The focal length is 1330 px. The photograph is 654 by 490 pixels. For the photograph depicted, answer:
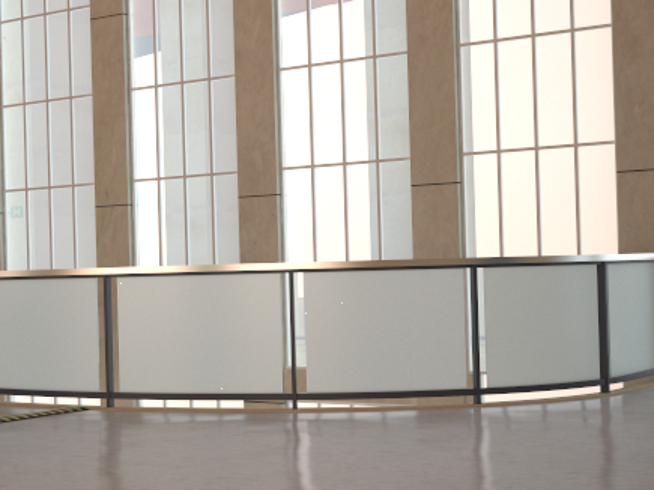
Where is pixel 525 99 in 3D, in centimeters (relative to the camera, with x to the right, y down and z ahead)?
(293, -216, 2025)

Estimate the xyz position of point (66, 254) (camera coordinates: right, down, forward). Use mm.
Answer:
(-4964, 185, 25075)

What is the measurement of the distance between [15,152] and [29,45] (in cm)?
210

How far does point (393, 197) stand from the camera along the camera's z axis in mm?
21415

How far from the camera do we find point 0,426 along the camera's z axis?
48.5ft

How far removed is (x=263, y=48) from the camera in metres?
22.5

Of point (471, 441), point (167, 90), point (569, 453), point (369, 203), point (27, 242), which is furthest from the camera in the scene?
point (27, 242)

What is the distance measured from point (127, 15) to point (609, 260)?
10959mm

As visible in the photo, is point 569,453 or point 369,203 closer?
point 569,453

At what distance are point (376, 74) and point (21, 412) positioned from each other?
27.9 ft

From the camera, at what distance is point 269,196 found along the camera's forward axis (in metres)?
22.5

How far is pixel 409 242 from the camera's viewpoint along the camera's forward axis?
69.7 feet

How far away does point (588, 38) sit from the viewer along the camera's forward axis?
64.8ft

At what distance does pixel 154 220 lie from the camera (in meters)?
24.0

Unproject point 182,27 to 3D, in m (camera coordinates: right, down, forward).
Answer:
(-2.57, -3.87, 23.61)

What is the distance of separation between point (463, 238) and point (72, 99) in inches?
336

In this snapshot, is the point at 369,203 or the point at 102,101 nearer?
the point at 369,203

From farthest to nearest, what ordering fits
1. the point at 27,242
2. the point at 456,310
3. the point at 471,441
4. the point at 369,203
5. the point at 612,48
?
the point at 27,242 > the point at 369,203 > the point at 612,48 > the point at 456,310 > the point at 471,441

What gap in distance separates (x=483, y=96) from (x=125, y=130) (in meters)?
6.99

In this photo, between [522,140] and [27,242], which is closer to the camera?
[522,140]

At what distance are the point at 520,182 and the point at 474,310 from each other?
4677 millimetres

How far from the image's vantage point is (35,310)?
16970 mm

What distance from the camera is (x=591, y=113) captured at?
19.7 metres
